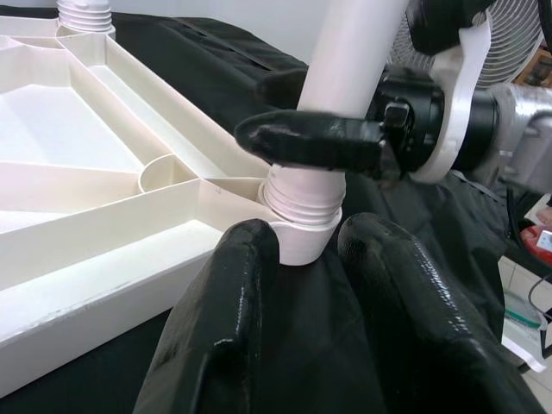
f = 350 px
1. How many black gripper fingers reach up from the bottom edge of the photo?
There are two black fingers reaching up from the bottom edge.
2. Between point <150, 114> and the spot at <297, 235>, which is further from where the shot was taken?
Point <150, 114>.
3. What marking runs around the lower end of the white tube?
Raised ring-like ridges
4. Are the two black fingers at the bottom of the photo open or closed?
Open
